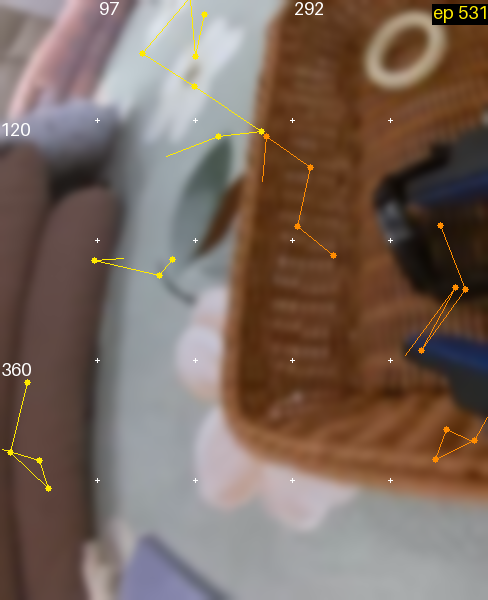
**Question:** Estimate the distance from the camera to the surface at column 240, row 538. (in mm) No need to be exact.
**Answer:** 260 mm

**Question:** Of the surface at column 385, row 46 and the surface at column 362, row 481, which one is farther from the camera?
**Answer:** the surface at column 385, row 46

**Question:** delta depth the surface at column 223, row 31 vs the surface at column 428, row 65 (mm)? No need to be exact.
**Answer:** 273 mm

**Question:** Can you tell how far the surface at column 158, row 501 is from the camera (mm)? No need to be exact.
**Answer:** 348 mm

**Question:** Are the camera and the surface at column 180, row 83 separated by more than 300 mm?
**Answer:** yep

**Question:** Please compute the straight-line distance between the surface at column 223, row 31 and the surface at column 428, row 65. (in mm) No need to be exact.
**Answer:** 370 mm

